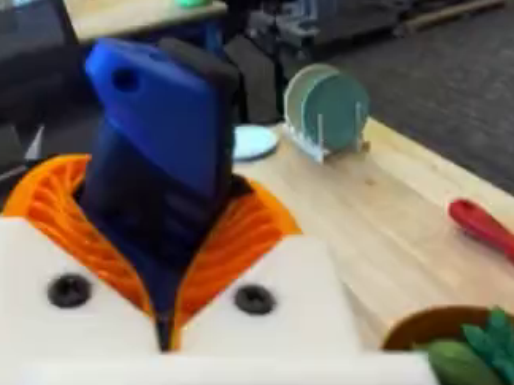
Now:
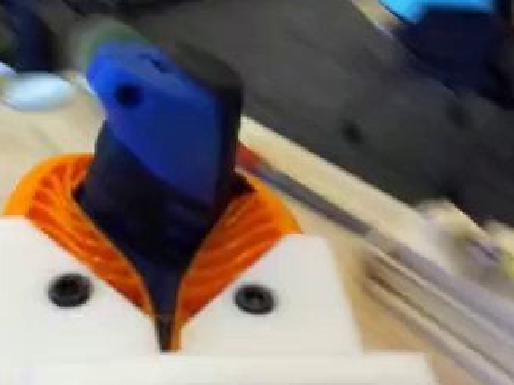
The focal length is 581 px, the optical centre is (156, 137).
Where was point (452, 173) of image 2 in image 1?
out of view
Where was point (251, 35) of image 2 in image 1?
[457, 77]
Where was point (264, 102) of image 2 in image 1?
[474, 153]
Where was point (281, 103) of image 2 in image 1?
[496, 155]
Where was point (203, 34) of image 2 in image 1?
[400, 75]
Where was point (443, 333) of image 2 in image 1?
out of view
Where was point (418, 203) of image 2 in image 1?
out of view
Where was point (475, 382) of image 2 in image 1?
out of view
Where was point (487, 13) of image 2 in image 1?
out of view
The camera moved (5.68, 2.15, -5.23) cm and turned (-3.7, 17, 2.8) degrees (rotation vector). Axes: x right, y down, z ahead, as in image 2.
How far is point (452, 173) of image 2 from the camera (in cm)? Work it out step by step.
In image 1: out of view, so can't triangulate
Estimated depth ≈ 231.0 cm
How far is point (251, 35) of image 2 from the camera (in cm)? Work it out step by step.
In image 1: (457, 77)
Lens distortion: small
With the camera's turn undone = (457, 77) rotated by (3.7, -17, -2.8) degrees = (260, 37)
Parallax in x = 260 - 251 = 9 px, too small to triangulate
Estimated depth ≈ 375.4 cm
